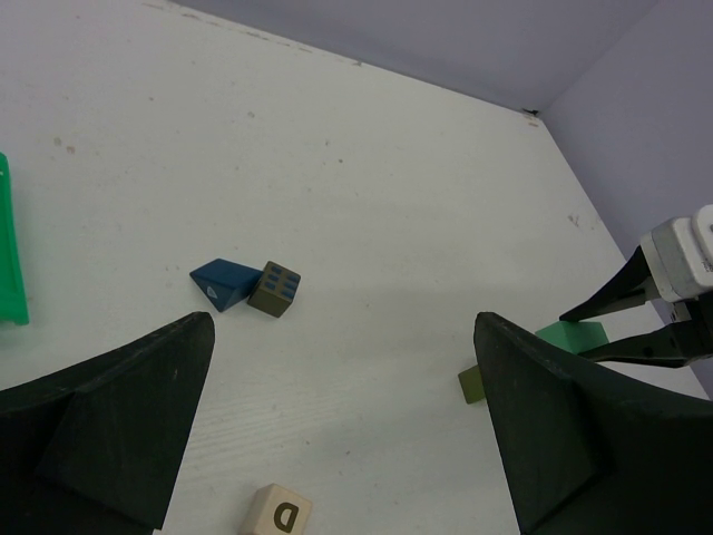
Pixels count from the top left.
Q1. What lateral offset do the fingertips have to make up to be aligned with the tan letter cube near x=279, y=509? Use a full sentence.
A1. Compared with the fingertips, the tan letter cube near x=279, y=509 sits off to the side by 4.3 cm to the left.

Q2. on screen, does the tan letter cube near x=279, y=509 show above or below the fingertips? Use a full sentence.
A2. The tan letter cube near x=279, y=509 appears below the fingertips in the camera image.

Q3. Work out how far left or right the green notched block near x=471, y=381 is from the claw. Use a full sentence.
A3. The side-to-side move that centers the gripper on the green notched block near x=471, y=381 is 11.2 cm to the right.

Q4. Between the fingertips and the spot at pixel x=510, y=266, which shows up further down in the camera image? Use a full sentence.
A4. The fingertips are further down in the camera image.

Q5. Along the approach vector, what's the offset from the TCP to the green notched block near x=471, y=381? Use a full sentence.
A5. Ignoring sideways offset, the green notched block near x=471, y=381 is ahead of the fingertips along the tool axis by 11.5 cm.

